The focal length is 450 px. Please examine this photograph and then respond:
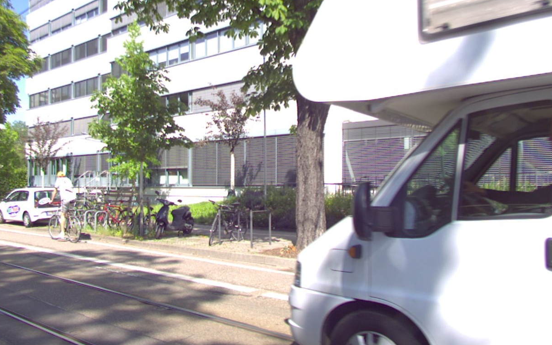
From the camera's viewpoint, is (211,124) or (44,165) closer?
(211,124)

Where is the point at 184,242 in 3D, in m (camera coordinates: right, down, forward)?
(-2.52, 1.86, 12.19)

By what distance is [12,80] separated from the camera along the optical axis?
2632 cm

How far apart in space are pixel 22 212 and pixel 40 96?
2894 cm

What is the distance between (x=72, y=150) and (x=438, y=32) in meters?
39.0

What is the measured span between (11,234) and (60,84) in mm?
28371

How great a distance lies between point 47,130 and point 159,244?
26.8 m

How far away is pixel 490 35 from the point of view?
2.55m

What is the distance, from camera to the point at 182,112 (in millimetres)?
13572

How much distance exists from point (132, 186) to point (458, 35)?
27458 mm

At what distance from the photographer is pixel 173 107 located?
1299cm

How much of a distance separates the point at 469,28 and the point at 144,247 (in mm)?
10579

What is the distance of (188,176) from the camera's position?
2698cm

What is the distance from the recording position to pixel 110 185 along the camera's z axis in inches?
1093

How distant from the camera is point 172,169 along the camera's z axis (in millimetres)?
27451

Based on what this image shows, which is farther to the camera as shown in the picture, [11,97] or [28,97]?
[28,97]

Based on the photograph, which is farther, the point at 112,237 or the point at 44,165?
the point at 44,165

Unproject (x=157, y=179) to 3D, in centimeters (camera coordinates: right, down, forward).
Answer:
(-768, 44, 2844)

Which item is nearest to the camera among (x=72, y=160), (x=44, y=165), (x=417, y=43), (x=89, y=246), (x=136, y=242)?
(x=417, y=43)

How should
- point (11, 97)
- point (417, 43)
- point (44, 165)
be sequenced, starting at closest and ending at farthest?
point (417, 43), point (11, 97), point (44, 165)

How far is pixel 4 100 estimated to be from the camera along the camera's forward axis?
956 inches

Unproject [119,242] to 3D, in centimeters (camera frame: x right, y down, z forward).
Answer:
(-446, 194, 1238)

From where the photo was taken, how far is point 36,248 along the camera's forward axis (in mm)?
10851
